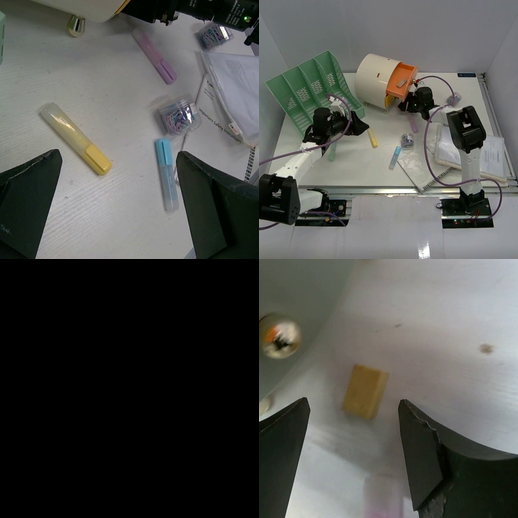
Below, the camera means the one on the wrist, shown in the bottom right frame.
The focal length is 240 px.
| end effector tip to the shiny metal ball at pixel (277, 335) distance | 6.2cm |
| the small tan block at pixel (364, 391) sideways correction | right 0.7cm |
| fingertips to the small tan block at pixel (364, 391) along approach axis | 1.0cm |
